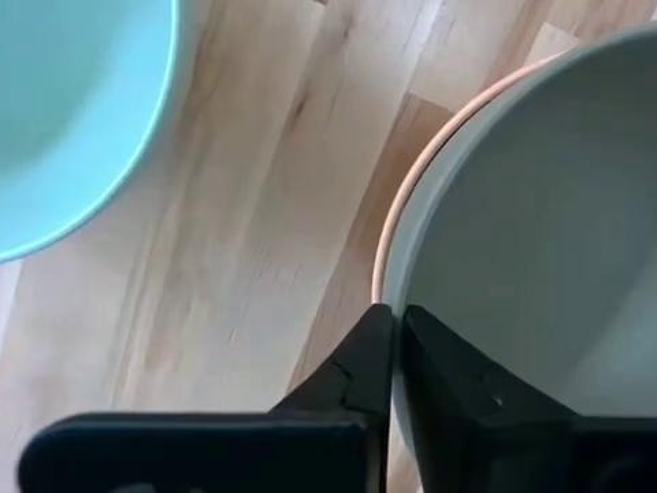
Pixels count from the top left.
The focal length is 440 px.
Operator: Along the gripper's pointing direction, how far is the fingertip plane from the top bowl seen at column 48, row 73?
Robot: Projected onto the approach axis, the distance from the fingertips to the top bowl seen at column 48, row 73 comes to 0.10 m.
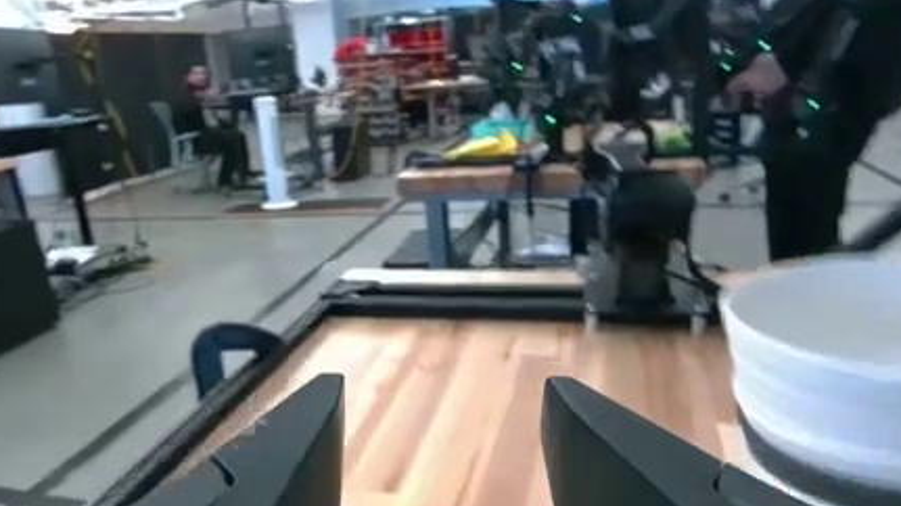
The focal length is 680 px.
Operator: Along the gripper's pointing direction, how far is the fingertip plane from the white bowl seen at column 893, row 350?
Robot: Projected onto the approach axis, the distance from the fingertips to the white bowl seen at column 893, row 350 comes to 0.18 m.
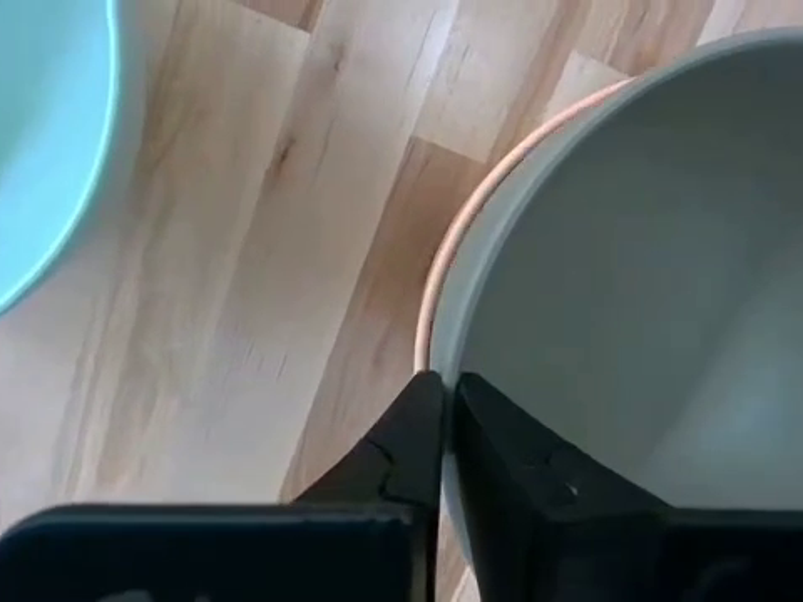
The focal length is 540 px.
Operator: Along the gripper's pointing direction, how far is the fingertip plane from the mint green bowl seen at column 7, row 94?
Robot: Projected onto the approach axis, the distance from the fingertips to the mint green bowl comes to 0.10 m.
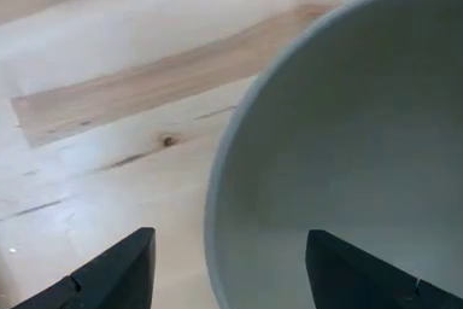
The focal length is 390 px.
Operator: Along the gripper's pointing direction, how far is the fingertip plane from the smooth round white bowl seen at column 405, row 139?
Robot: Projected onto the approach axis, the distance from the fingertips to the smooth round white bowl comes to 0.07 m.
